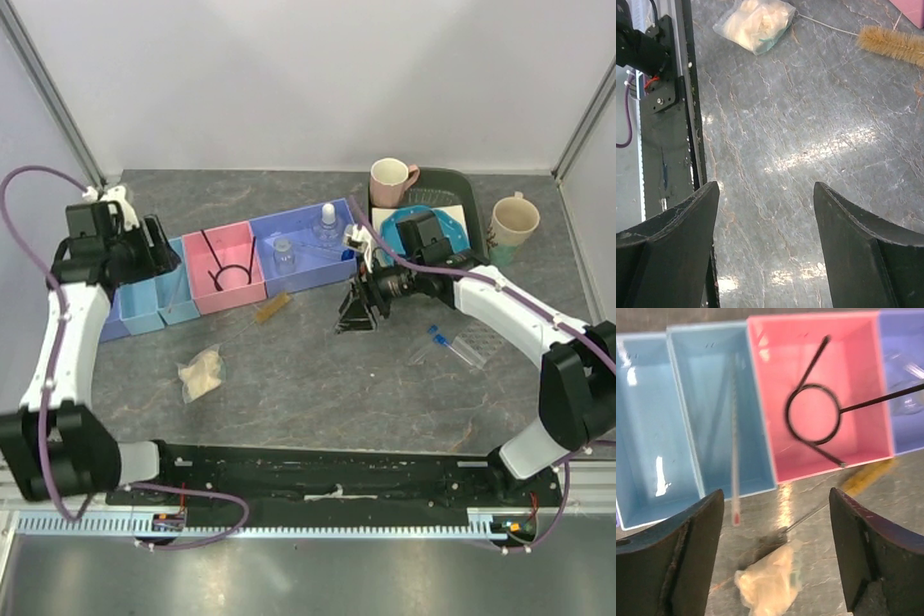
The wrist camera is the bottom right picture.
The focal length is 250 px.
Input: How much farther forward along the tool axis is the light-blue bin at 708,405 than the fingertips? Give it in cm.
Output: That'd be 16.6 cm.
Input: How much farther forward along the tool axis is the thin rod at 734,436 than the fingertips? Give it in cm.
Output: That'd be 14.3 cm.
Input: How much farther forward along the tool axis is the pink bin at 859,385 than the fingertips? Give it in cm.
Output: That'd be 20.9 cm.
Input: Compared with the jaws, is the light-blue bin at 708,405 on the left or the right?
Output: The answer is left.
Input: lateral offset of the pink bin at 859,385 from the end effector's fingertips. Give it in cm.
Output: It's 10.8 cm to the right.
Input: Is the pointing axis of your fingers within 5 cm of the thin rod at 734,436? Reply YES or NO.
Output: NO
